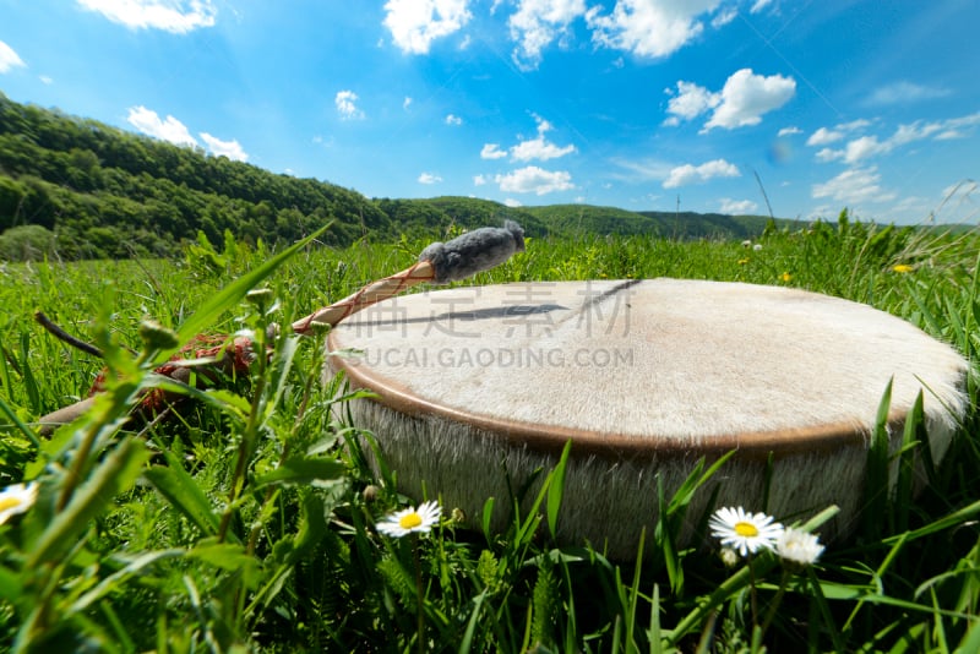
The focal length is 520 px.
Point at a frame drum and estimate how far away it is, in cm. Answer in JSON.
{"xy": [641, 396], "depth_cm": 30.3}
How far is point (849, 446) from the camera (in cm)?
27.8
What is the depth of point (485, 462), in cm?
29.3
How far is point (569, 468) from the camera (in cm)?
28.0
